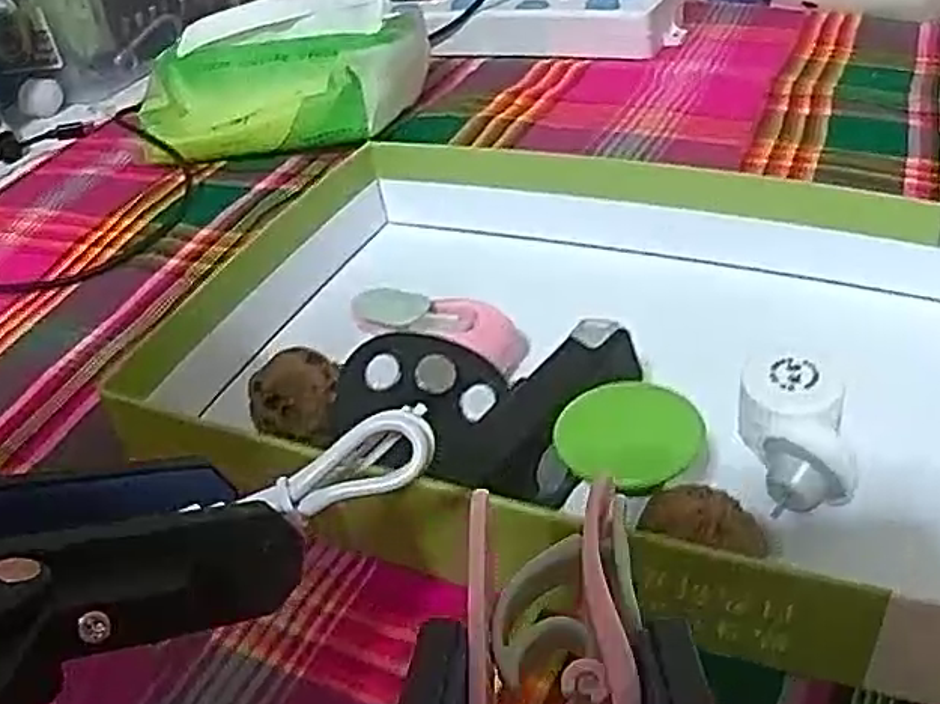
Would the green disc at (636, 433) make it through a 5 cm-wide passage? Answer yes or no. yes
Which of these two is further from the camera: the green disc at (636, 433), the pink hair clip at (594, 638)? the green disc
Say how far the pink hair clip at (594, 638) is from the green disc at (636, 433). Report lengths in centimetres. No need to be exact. 9 cm
